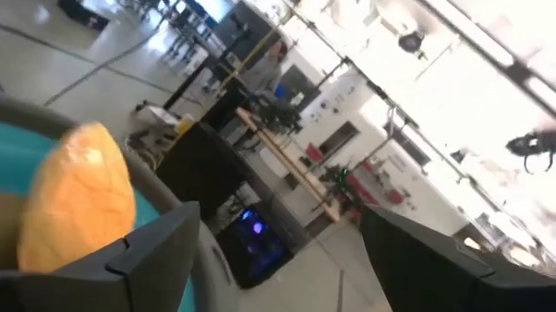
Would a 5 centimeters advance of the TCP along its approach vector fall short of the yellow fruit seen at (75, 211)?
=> no
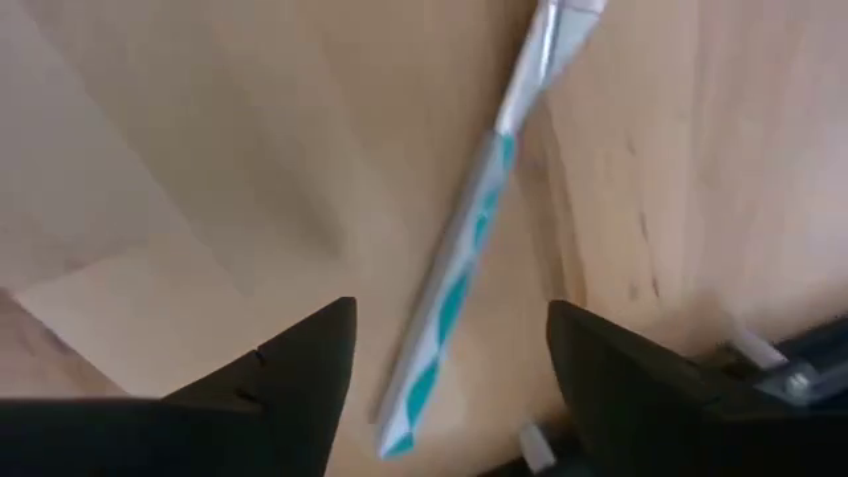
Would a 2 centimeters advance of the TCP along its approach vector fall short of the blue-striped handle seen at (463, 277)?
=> yes
